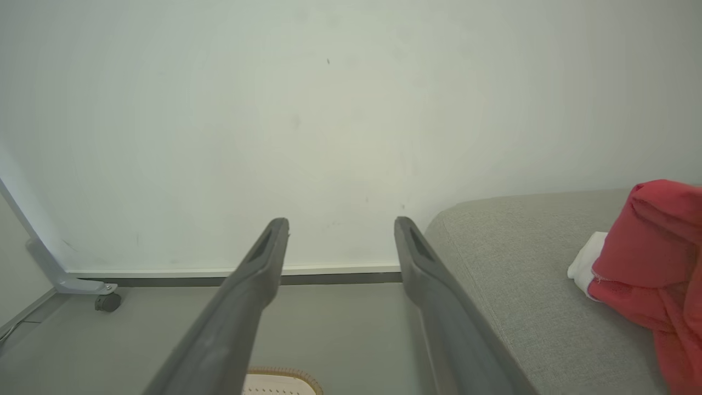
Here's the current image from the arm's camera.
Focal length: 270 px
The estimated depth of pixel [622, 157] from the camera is twenty-two inches.
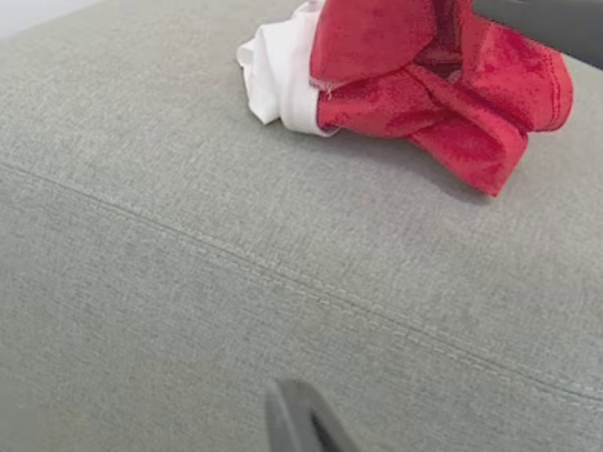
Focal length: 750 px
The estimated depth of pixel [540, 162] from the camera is twenty inches.
